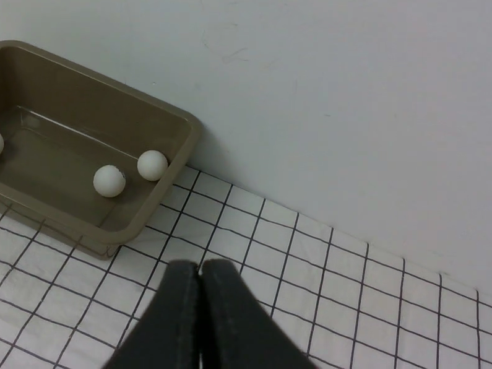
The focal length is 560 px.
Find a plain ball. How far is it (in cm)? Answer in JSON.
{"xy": [110, 177], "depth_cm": 69.6}
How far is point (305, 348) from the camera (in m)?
0.621
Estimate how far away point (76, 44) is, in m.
0.738
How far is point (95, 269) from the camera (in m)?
0.651
